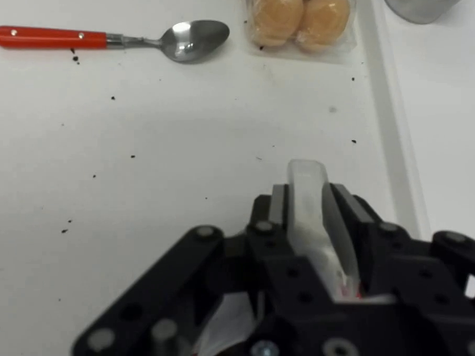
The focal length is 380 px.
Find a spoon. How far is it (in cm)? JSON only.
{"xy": [189, 41], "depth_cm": 34.4}
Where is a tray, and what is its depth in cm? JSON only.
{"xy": [73, 158], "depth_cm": 30.4}
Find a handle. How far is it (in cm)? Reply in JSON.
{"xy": [14, 37], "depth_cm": 30.2}
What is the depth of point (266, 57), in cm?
37.4
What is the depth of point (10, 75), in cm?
30.8
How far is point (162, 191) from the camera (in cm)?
31.5
